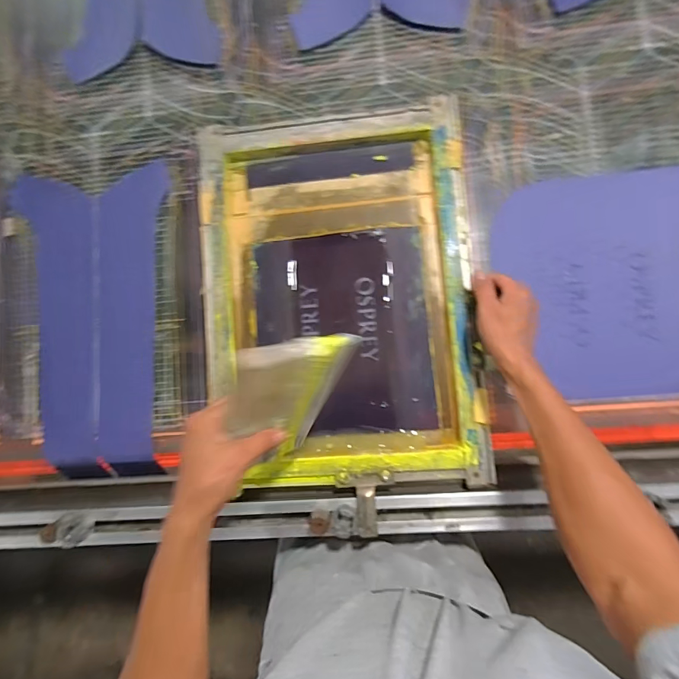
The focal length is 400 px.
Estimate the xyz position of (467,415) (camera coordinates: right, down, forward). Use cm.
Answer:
(17.5, 10.4, 55.0)

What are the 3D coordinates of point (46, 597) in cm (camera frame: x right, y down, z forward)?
(-92.0, 81.0, 125.9)

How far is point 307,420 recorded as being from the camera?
0.464 m

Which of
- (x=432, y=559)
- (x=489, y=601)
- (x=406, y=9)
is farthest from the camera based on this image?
(x=406, y=9)

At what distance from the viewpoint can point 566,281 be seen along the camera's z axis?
576mm

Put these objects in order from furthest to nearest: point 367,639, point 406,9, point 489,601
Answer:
point 406,9
point 489,601
point 367,639

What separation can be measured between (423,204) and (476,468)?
38.5 cm

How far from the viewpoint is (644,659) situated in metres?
0.266

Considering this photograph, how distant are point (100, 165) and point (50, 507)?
55.1 cm

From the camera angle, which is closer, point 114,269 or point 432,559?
point 432,559

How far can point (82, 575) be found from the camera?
1268 mm

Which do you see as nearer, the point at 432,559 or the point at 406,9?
the point at 432,559

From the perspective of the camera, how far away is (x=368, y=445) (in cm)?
57.4

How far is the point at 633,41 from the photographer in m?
0.576

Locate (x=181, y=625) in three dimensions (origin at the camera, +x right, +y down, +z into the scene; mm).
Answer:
(-136, 245, 344)

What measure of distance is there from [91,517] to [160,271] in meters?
0.374

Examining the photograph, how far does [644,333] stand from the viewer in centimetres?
55.3

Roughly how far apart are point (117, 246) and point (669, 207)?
2.691 feet

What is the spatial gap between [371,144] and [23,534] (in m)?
0.803

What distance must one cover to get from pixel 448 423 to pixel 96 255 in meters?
0.604

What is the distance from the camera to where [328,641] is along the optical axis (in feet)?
1.176

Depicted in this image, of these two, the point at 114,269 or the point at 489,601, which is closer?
the point at 489,601

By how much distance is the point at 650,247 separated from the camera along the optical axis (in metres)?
0.557
